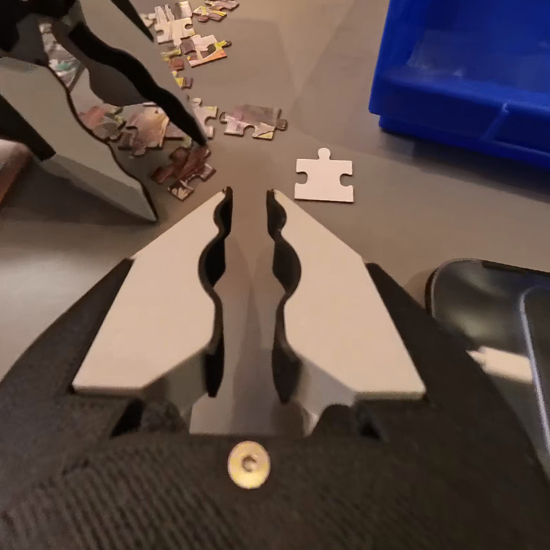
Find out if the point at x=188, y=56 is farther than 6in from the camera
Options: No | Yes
Yes
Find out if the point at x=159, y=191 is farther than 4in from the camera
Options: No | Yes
Yes
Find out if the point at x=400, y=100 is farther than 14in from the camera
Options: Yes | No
No
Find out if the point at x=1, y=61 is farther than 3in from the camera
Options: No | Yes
Yes
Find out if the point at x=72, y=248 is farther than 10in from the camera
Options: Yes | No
No
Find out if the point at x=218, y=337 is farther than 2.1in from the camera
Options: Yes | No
Yes
